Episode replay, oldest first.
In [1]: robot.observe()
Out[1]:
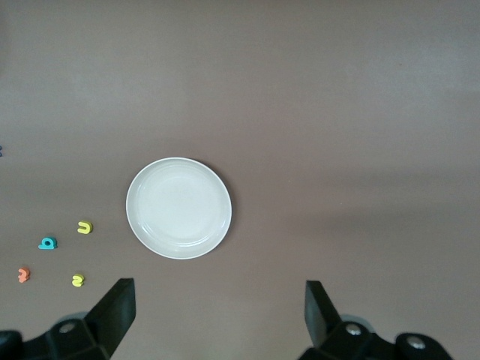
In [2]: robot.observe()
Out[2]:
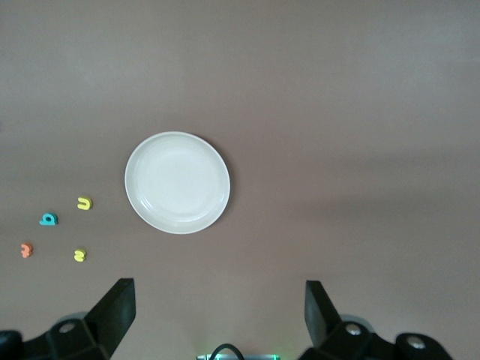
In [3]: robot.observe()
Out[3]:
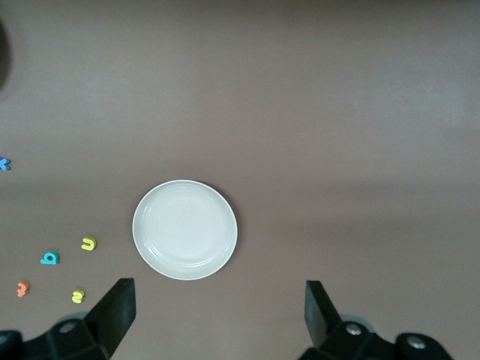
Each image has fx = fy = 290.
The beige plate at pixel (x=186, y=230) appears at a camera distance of 567 mm.
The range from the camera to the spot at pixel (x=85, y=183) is 561 mm.
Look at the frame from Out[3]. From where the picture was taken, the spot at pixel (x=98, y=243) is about 583 mm away.
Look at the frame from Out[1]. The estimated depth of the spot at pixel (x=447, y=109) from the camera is 511 mm.
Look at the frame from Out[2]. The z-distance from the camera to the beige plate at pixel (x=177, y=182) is 563 mm.
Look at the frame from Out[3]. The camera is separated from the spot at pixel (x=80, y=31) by 511 mm.
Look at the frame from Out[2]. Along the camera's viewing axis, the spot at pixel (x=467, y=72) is 497 mm out.
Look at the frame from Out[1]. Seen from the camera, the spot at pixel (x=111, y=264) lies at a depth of 599 mm.
